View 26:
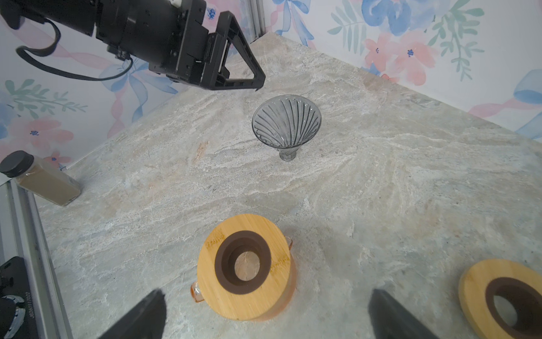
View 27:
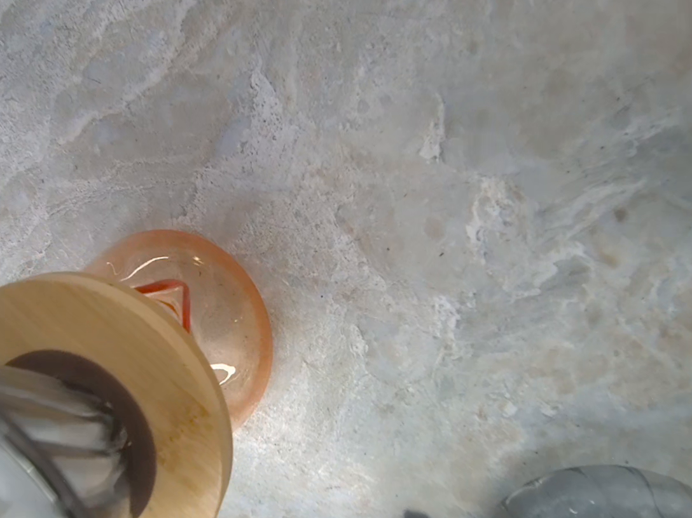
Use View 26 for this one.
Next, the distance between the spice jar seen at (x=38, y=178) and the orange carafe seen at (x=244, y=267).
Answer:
About 39.3 centimetres apart.
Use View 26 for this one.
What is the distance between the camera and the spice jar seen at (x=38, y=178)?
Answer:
Approximately 36.0 centimetres.
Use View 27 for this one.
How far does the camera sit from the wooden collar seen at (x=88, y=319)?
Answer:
Estimated at 10.8 centimetres.
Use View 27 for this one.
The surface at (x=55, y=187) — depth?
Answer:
Somewhere near 20.2 centimetres.
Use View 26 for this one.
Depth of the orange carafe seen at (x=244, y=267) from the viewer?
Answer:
About 24.2 centimetres.
